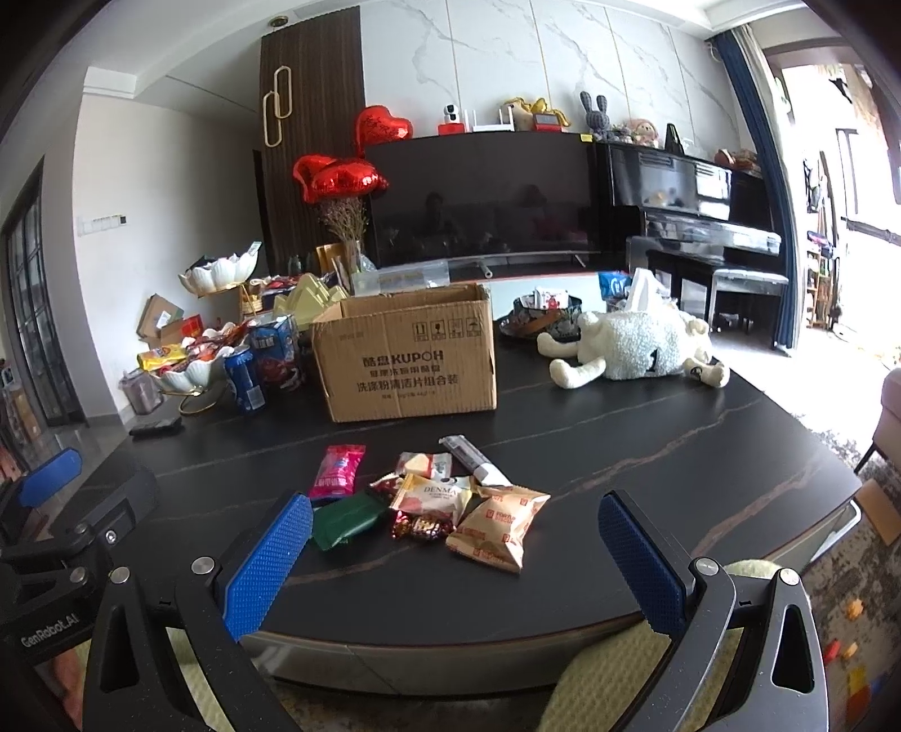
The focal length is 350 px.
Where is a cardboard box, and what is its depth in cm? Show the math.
Location: (401, 354)
Edges: (316, 360), (493, 345)
Span in pixels = sqrt((493 - 316)^2 + (360 - 345)^2) = 178 px
Actual span ≈ 22.9 cm
Distance from the camera = focal length * actual span / span in pixels = 350 * 22.9 / 178 = 45.0 cm
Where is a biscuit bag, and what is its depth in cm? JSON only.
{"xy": [489, 535], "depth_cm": 25.9}
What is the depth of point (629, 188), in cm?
147.2
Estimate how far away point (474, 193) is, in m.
1.619
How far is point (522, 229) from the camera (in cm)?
172.4
